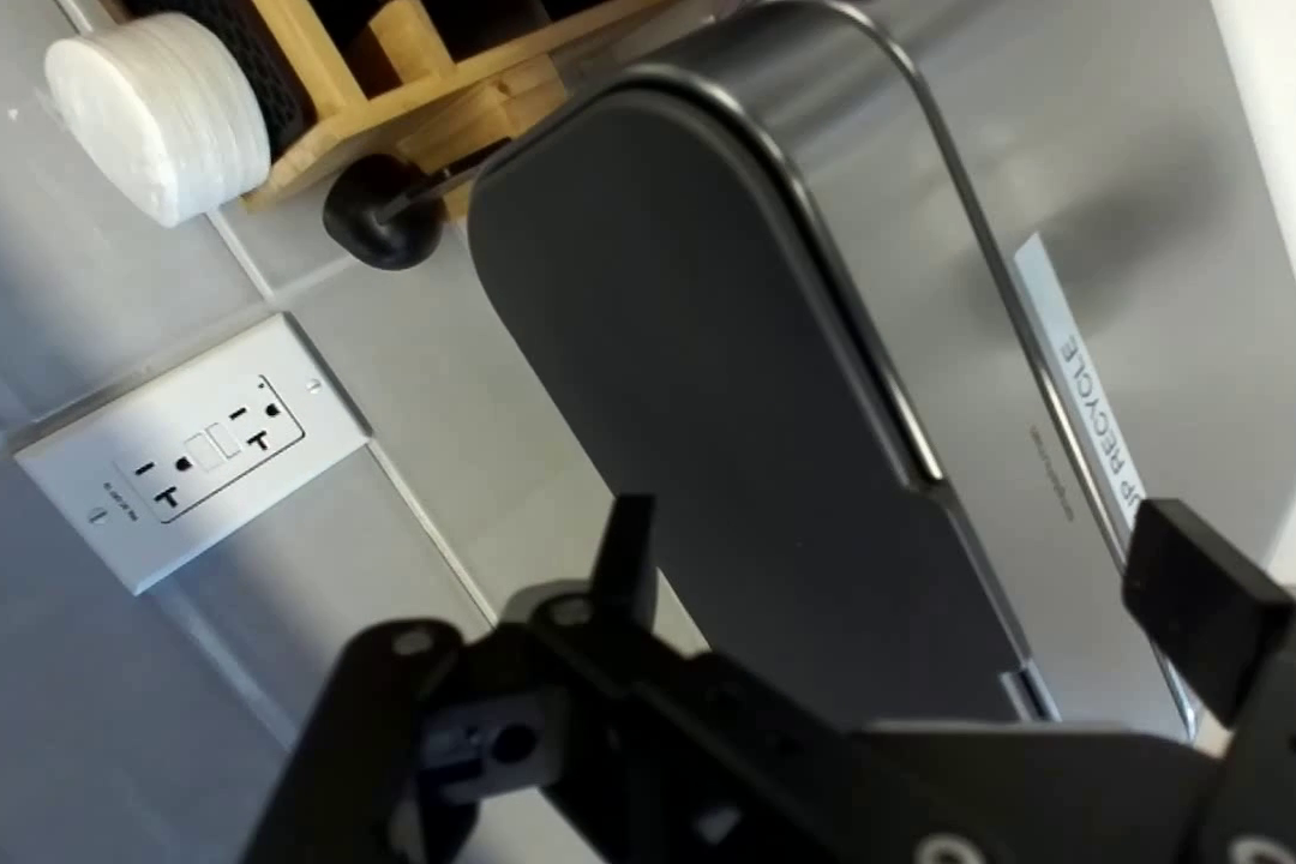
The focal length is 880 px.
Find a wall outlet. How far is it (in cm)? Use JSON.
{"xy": [181, 460], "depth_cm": 36.5}
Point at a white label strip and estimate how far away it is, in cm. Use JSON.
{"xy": [1072, 367], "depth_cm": 21.1}
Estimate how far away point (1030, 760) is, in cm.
9.1
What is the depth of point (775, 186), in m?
0.157
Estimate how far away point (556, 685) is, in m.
0.110
